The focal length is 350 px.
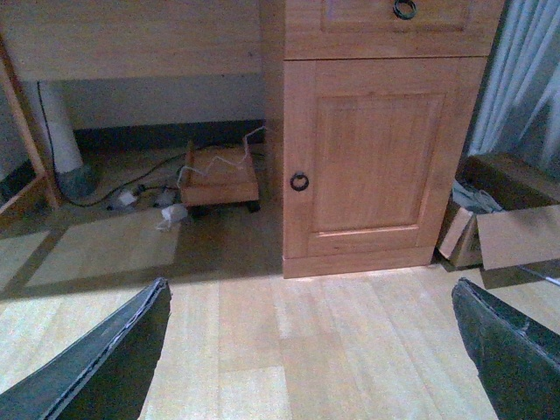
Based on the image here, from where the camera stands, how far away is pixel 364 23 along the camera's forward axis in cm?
63.0

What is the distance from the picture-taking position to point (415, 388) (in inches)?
25.79

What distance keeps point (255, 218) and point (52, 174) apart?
79.9cm

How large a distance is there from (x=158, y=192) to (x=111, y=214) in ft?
0.672

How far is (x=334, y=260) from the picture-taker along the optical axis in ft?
2.882

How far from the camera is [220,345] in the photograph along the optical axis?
743mm

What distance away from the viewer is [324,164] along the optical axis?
765 mm

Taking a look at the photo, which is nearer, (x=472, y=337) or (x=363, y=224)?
(x=472, y=337)

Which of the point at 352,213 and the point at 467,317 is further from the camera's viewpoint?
the point at 352,213

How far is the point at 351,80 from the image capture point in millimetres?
681

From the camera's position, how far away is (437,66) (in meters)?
0.684

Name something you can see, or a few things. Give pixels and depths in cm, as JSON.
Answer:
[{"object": "drawer", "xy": [350, 30], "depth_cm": 63.3}, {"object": "cabinet door", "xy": [372, 167], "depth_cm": 78.1}]

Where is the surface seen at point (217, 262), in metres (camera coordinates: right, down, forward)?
(-0.179, 0.136, 0.994)

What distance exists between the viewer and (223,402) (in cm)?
63.4

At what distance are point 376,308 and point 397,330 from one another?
75 mm

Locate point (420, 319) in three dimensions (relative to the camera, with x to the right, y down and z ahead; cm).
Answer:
(32.6, 24.6, 80.8)

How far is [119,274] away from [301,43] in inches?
29.53

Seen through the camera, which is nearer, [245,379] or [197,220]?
[245,379]
